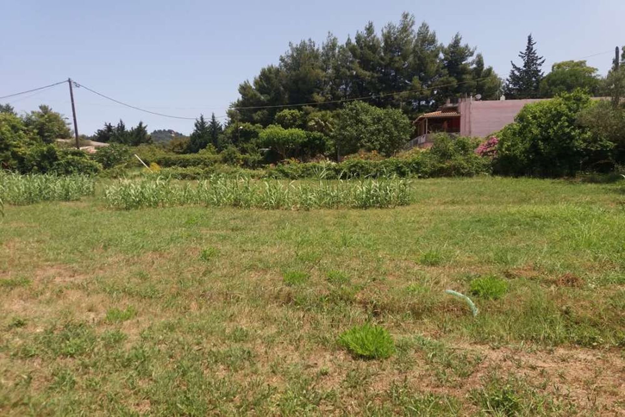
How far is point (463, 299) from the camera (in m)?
4.012
